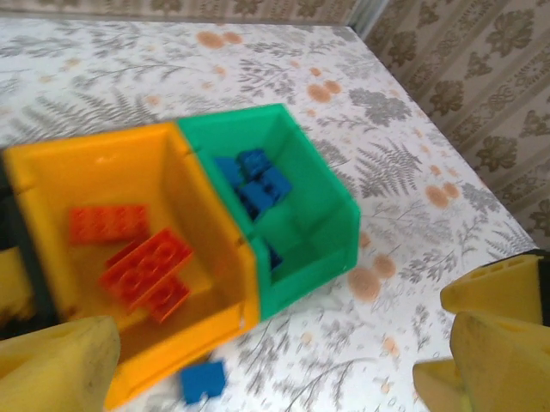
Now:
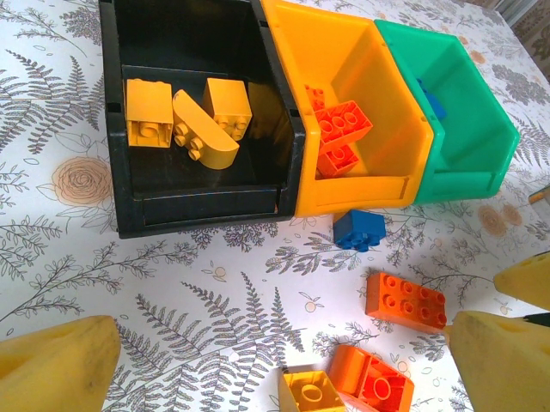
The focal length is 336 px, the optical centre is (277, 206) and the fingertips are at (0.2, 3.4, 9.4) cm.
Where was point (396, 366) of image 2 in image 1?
out of view
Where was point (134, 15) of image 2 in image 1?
out of view
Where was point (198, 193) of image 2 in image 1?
out of view
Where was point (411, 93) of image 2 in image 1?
[225, 207]
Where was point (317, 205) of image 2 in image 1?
[129, 391]
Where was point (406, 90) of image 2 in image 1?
[217, 209]
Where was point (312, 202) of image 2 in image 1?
[120, 392]
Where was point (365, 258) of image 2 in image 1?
[220, 402]
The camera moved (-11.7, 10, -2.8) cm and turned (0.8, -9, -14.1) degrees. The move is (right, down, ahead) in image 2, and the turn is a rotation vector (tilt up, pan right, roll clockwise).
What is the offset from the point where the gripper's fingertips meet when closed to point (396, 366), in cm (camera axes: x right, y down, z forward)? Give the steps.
Same point in image 1: out of view, so can't triangulate
Depth ≈ 25.8 cm
Right of the camera ≈ 9.2 cm
Down from the camera ≈ 12.5 cm
Offset = (right, down, depth) - fingertips = (9.2, 12.5, 25.8) - (0.2, 3.4, 9.4) = (9.0, 9.1, 16.4) cm
Is that point where the fingertips would close? no
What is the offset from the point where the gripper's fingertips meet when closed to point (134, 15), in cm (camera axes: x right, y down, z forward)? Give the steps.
Same point in image 1: out of view, so can't triangulate
Depth ≈ 25.2 cm
Right of the camera ≈ -10.9 cm
Down from the camera ≈ -14.6 cm
Offset = (right, down, depth) - fingertips = (-10.9, -14.6, 25.2) - (0.2, 3.4, 9.4) = (-11.1, -18.0, 15.8) cm
Is that point where the fingertips would close? no
